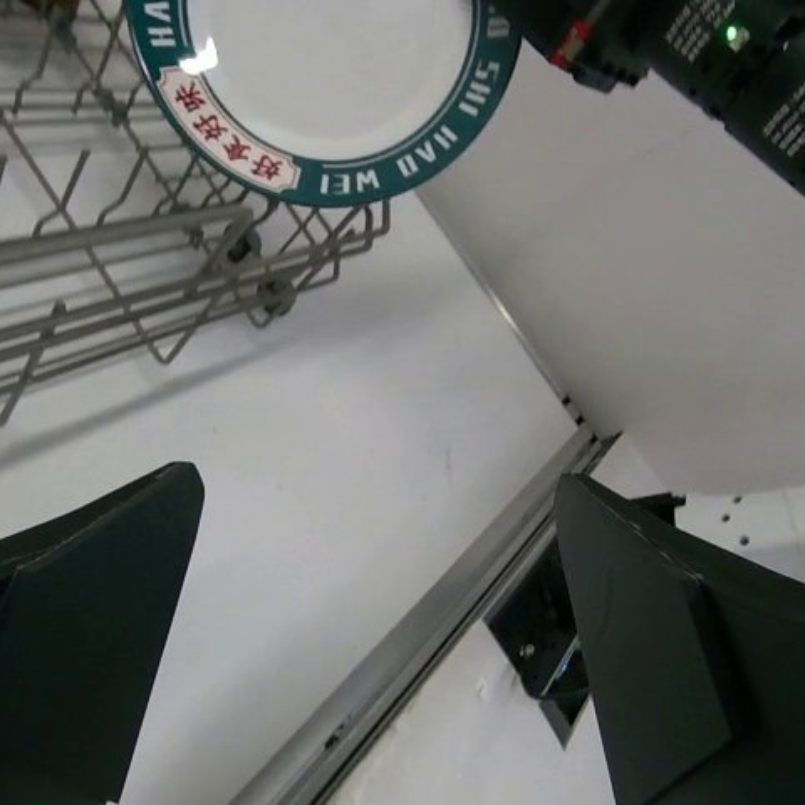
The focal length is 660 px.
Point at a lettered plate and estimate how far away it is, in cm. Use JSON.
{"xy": [324, 101], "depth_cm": 35.2}
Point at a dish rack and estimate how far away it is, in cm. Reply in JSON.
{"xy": [49, 233], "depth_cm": 43.7}
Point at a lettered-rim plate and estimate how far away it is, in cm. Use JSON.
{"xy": [290, 176], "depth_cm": 34.9}
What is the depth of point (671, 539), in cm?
10.0
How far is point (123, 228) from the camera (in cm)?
46.8
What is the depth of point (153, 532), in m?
0.123
